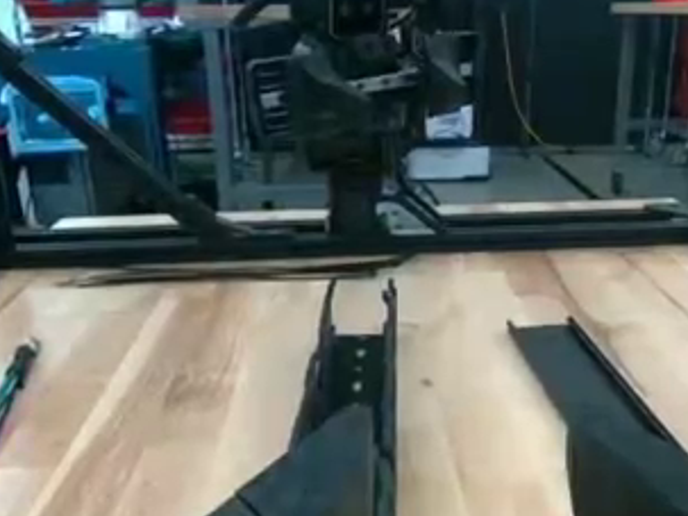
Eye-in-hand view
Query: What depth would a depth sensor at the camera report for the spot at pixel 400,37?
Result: 58.8 cm
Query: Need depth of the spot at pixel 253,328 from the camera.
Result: 58.0 cm
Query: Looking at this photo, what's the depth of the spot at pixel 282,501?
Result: 7.1 cm
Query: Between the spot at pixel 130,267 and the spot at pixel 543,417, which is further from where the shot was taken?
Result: the spot at pixel 130,267
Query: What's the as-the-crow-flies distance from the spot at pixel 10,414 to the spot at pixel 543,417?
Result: 33.4 cm
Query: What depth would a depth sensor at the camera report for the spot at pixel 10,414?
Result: 47.3 cm
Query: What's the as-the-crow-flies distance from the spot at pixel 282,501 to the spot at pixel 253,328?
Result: 51.4 cm
